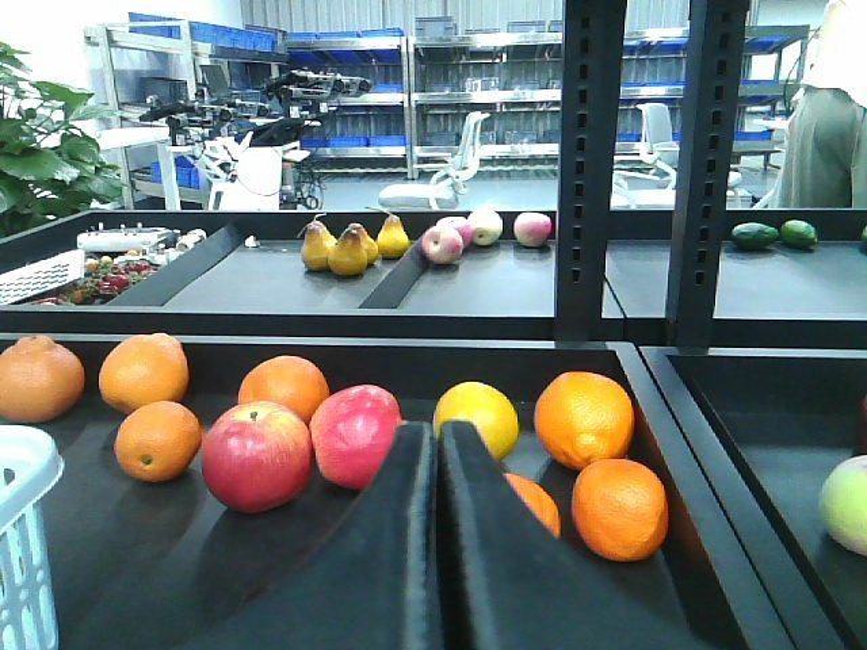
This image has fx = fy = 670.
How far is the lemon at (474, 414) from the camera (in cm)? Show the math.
True size: about 8.2 cm
Edges: (439, 399), (518, 433)
Size in the image = sqrt((518 - 439)^2 + (433 - 399)^2) = 86 px
Depth = focal length * true size / size in the image = 670 * 8.2 / 86 = 63.9 cm
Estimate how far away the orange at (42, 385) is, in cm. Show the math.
True size: about 9.6 cm
Edges: (42, 335), (42, 421)
Size in the image = 421 - 335 = 86 px
Depth = focal length * true size / size in the image = 670 * 9.6 / 86 = 74.8 cm
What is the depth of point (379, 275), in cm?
129.5
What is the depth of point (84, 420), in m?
0.765
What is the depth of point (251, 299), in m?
1.172
